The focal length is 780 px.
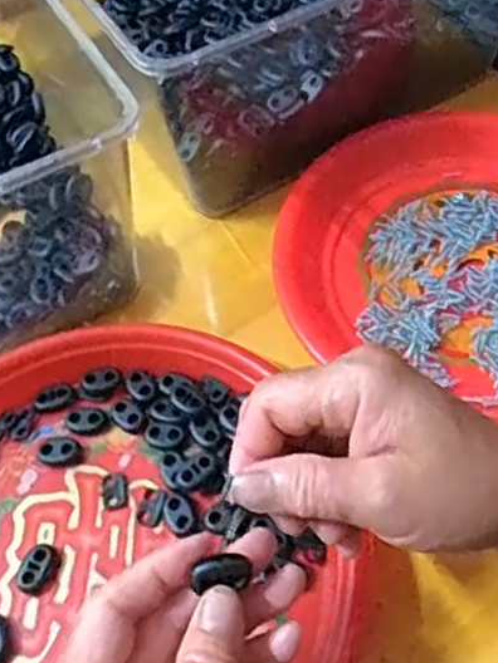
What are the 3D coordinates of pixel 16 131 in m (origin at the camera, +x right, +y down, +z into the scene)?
(-0.157, -0.136, 0.531)

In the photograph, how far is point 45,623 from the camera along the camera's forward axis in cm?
38.1

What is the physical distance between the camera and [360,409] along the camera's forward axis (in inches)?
10.79

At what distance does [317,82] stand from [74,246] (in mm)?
174

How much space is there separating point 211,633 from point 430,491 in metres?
0.088

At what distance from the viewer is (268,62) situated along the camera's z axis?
1.499ft

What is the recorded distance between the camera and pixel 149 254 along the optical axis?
1.581ft

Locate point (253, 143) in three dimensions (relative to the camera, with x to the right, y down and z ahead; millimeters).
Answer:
(2, -114, 466)

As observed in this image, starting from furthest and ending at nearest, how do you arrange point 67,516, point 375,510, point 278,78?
point 278,78, point 67,516, point 375,510

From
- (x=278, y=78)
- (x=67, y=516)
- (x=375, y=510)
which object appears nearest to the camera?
(x=375, y=510)

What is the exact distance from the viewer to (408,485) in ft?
0.872

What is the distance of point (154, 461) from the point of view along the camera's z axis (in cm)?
41.2

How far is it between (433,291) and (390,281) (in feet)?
0.085

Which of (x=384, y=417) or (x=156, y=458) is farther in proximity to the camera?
(x=156, y=458)

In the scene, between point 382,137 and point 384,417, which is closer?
point 384,417

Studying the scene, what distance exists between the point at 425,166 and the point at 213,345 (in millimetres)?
195

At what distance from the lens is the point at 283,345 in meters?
0.445

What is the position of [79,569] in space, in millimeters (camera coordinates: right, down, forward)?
(-78, 109, 391)

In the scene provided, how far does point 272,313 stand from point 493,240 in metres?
0.143

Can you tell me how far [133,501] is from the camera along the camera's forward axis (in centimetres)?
40.4

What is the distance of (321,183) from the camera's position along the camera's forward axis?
1.583ft

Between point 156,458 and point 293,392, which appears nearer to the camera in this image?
point 293,392

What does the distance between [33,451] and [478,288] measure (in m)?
0.260
